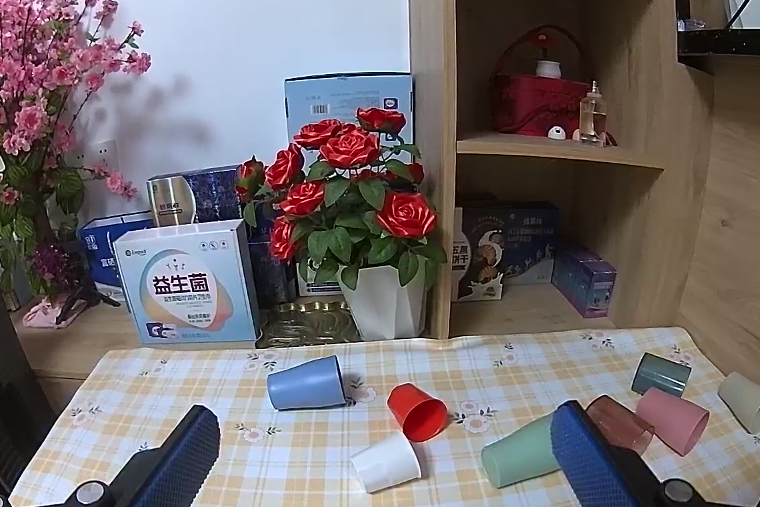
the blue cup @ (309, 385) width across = 6.4 centimetres.
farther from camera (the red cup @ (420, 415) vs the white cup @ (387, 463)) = The red cup.
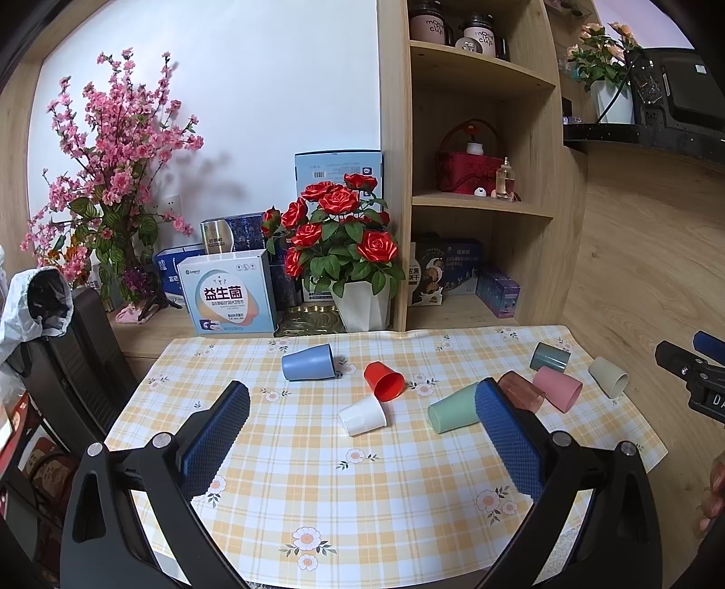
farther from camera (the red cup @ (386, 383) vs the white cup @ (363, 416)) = The red cup.
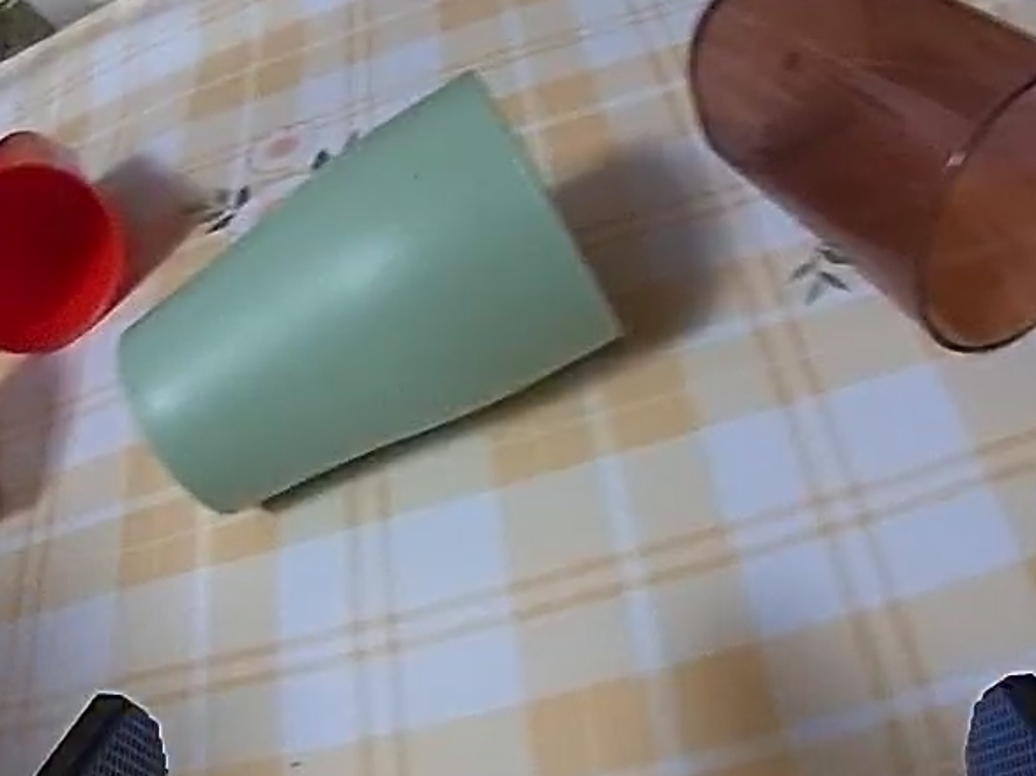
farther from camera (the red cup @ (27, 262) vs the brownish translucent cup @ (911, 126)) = The red cup.
